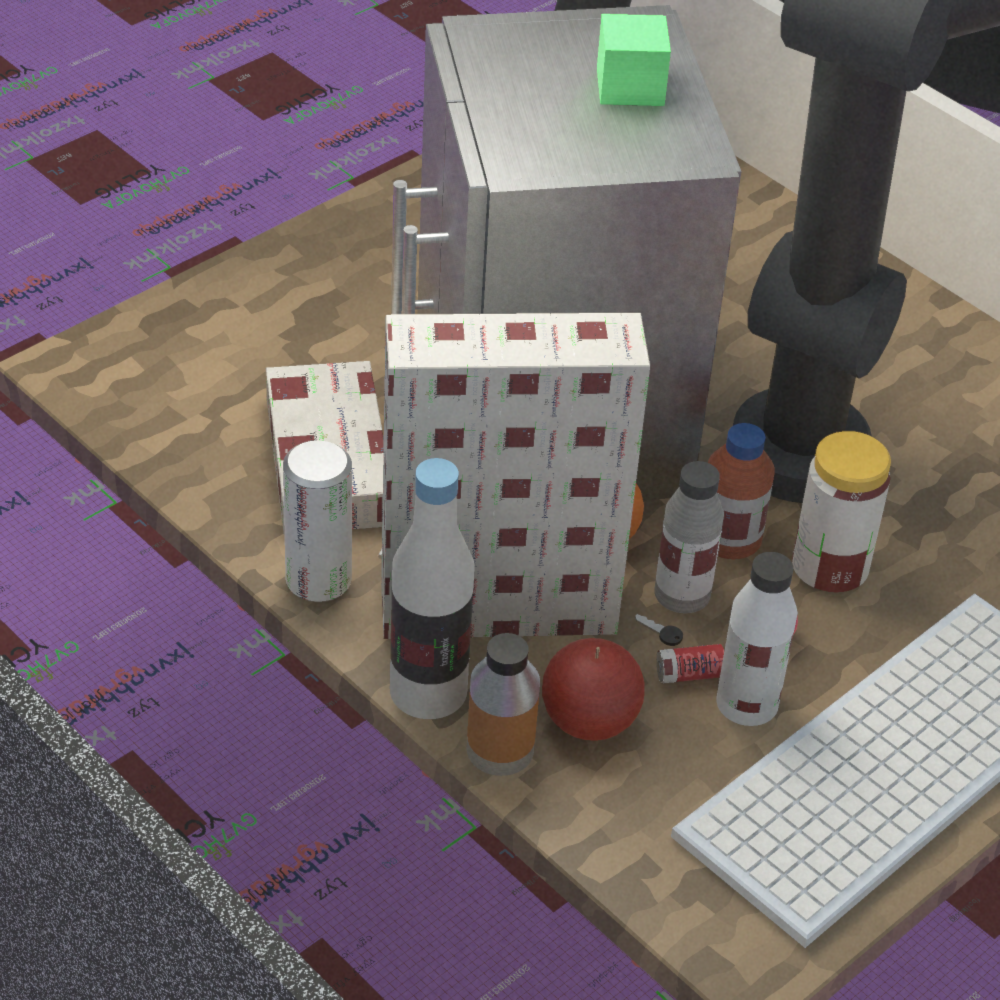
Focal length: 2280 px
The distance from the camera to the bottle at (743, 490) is 6.0 feet.
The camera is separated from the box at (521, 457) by 5.5 feet.
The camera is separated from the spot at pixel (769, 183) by 7.4 feet.
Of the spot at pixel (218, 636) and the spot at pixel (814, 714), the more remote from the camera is the spot at pixel (218, 636).
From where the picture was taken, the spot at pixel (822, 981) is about 5.2 feet away.
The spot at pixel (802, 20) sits 5.3 feet from the camera.
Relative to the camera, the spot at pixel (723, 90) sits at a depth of 7.4 feet.
